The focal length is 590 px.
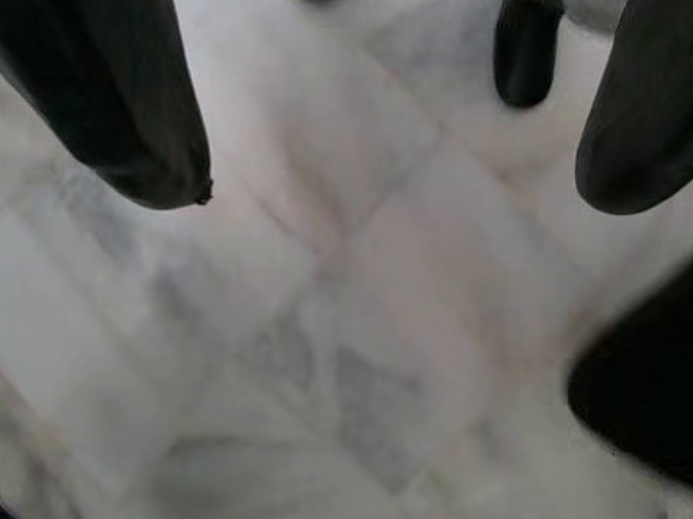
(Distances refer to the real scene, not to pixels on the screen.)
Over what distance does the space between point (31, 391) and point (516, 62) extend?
614 mm

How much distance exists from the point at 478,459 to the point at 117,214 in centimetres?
48.6

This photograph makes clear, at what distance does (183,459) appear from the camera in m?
0.668

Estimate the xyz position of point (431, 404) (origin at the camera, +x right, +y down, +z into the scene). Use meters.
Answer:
(0.097, 0.166, 0.670)

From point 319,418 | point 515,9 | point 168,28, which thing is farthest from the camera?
point 319,418

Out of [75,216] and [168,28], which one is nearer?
[168,28]

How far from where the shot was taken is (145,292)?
25.21 inches

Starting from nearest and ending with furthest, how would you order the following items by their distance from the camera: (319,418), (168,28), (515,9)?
(168,28), (515,9), (319,418)

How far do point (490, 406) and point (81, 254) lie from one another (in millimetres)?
477

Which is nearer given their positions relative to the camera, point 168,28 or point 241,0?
point 168,28

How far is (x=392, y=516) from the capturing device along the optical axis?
69.0 centimetres

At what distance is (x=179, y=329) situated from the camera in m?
0.647

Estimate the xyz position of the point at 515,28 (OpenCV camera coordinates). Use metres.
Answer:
(0.167, -0.228, 0.572)

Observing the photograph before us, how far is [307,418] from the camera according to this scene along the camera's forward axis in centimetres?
66.6

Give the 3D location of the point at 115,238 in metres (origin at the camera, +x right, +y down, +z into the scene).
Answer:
(-0.241, -0.022, 0.631)

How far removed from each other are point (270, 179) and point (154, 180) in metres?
0.547

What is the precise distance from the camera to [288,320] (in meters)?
0.649

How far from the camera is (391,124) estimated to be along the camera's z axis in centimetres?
61.8

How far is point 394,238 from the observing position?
2.096 feet

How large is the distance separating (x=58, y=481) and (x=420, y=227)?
48.4 centimetres

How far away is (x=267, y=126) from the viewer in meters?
0.614

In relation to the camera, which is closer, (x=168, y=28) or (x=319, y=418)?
(x=168, y=28)

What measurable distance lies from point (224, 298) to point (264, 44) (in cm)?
26.7
